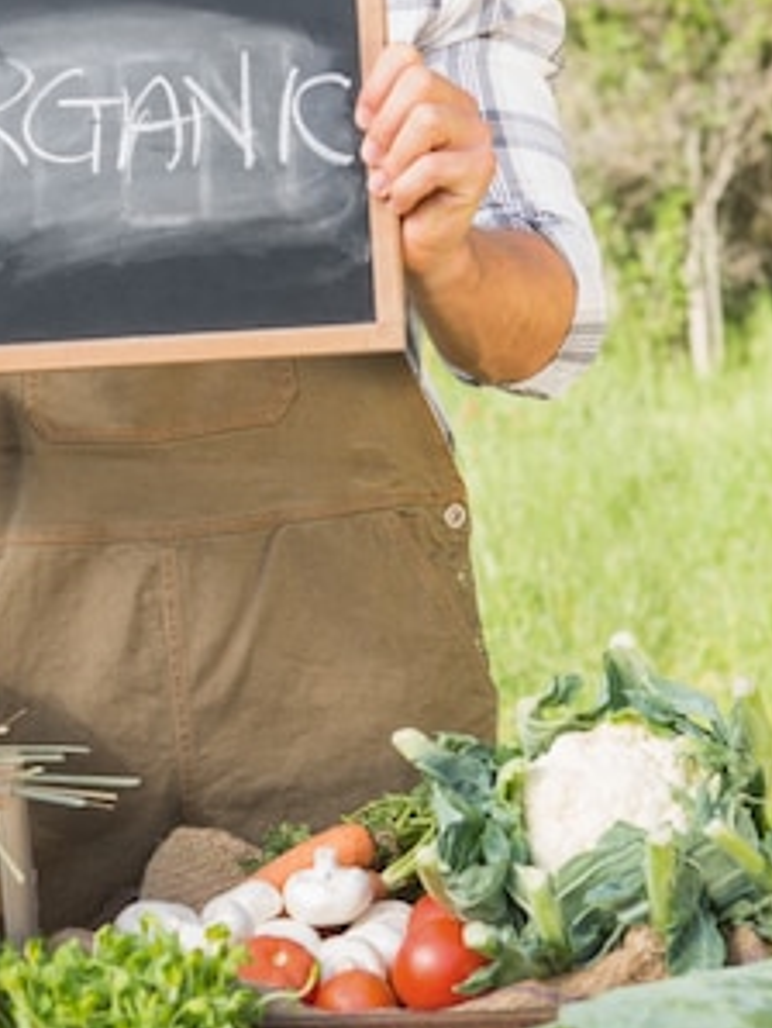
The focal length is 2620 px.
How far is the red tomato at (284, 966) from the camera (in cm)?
278.1
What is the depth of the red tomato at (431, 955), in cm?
275.4
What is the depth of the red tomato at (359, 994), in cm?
277.5
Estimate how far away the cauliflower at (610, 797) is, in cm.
283.0
